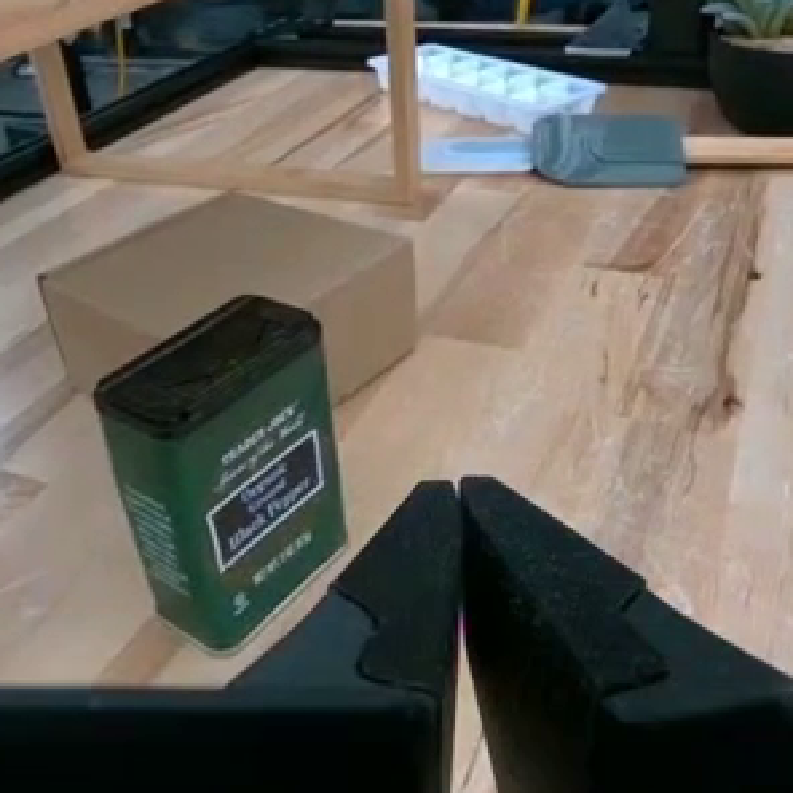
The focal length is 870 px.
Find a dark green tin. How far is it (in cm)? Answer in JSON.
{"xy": [215, 408], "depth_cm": 21.9}
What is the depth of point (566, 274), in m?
0.43
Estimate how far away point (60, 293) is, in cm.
34.0
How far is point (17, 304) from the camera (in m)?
0.45
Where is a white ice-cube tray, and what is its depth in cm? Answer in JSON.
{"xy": [483, 87], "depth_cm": 64.0}
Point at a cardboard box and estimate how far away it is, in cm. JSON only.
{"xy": [237, 247], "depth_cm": 35.8}
